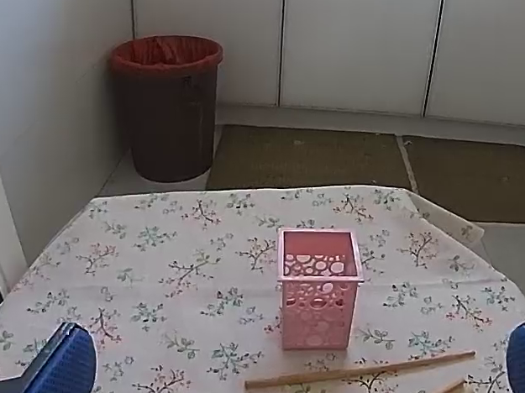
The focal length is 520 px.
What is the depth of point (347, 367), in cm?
48.6
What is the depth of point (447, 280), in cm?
59.9
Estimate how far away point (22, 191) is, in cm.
78.5
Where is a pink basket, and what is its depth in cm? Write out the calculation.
Location: (311, 313)
Opposite edges: (320, 230), (320, 348)
Apparent size = 348 - 230 = 118 px
Real size ~ 11.8 cm
Depth = focal length * real size / apparent size = 520 * 11.8 / 118 = 52.0 cm
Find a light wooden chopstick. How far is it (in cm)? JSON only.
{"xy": [460, 355], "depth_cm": 49.9}
